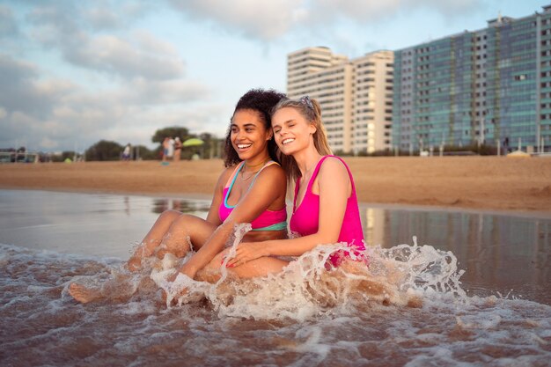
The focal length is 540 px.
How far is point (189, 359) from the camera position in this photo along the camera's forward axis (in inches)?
102

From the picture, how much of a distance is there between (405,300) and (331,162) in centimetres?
109

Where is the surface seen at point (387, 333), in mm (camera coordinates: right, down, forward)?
(638, 851, 3055)

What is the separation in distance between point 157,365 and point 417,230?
6089 millimetres

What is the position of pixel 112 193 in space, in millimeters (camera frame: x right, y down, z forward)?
(-5359, 318, 17625)

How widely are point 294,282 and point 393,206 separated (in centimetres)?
923

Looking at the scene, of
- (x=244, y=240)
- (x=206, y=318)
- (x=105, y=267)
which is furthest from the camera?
(x=105, y=267)

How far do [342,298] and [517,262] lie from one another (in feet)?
8.65

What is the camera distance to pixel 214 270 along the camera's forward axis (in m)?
3.68

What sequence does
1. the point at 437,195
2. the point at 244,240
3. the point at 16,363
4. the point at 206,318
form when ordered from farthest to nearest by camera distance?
the point at 437,195 > the point at 244,240 > the point at 206,318 > the point at 16,363

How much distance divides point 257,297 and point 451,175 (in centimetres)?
1958

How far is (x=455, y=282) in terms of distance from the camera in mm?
4105

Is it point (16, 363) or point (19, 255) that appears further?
point (19, 255)

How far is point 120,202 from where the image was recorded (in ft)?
43.5

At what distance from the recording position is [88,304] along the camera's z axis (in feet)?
12.0

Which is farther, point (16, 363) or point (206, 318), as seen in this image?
point (206, 318)

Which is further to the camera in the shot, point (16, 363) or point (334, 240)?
point (334, 240)

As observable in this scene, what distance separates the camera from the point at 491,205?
40.3 ft

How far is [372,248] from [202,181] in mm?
17946

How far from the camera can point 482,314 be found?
11.3 feet

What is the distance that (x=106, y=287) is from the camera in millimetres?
3852

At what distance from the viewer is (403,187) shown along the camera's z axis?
17.4m

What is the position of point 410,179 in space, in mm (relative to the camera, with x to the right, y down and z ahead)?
(4954, -129, 19688)
